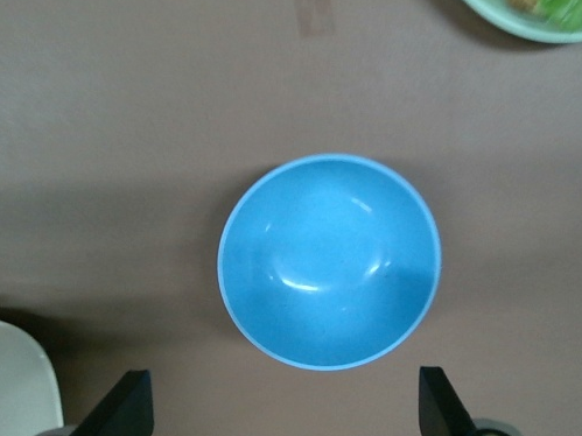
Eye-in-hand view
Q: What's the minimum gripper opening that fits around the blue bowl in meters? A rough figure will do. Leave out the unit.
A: 0.13
